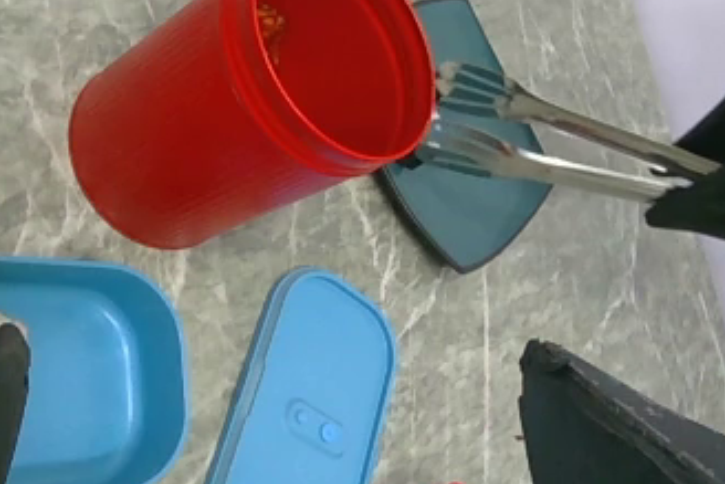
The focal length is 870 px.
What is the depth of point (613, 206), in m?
0.801
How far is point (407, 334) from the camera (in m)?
0.574
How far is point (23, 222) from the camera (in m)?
0.414
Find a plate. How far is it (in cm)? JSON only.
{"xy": [476, 208], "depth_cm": 63.1}
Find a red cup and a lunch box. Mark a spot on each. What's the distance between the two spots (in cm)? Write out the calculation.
Red cup: at (244, 93), depth: about 34.2 cm
Lunch box: at (109, 381), depth: about 41.6 cm
Offset in the image plane: about 14.3 cm
Depth offset = 41.6 - 34.2 = 7.4 cm
Distance = sqrt(offset in the image plane^2 + depth offset^2) = sqrt(14.3^2 + 7.4^2) = 16.1 cm
